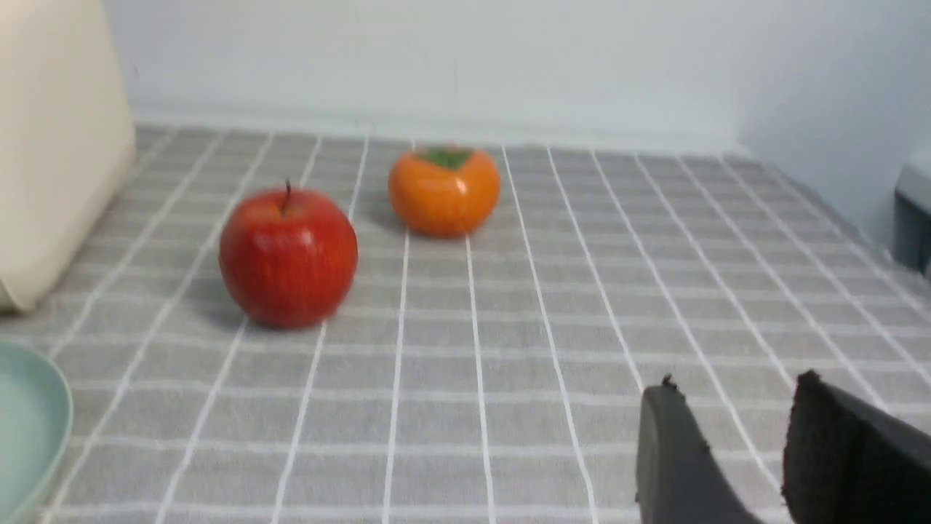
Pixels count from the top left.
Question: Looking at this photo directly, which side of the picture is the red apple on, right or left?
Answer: Left.

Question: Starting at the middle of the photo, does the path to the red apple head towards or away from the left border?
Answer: Towards.

